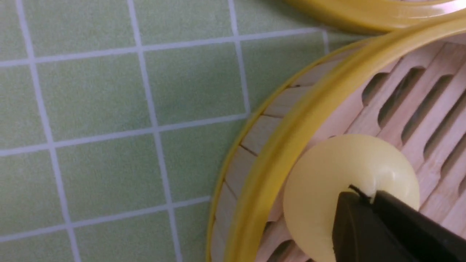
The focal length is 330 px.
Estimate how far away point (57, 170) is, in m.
0.16
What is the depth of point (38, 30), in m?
0.15
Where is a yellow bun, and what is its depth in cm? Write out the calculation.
Location: (355, 159)
Endpoints: (287, 226), (402, 155)
Size in the image = √((402 − 287)² + (226 − 155)²) = 135 px
Physical size ≈ 5.1 cm
Depth = focal length × physical size ÷ size in the image = 330 × 5.1 ÷ 135 = 12.5 cm
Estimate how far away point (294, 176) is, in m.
0.13
